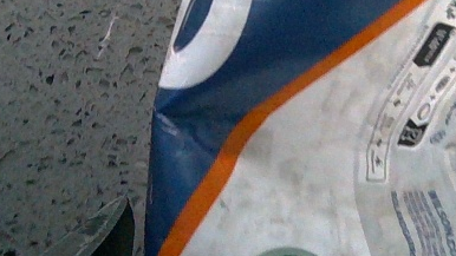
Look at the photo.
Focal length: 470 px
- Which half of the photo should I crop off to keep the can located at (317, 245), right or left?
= left
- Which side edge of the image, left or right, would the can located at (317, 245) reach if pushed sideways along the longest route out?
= left
